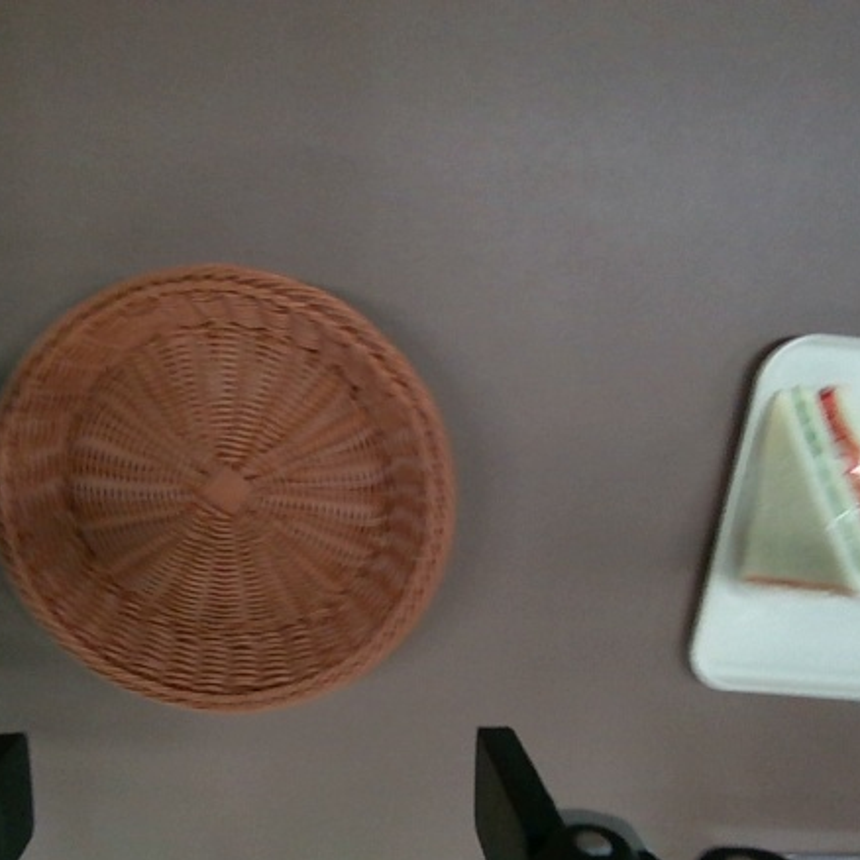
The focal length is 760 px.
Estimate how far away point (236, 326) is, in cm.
48.7
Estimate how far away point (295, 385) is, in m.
0.497
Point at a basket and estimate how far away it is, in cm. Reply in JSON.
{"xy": [220, 476], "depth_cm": 51.6}
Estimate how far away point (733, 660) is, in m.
0.573
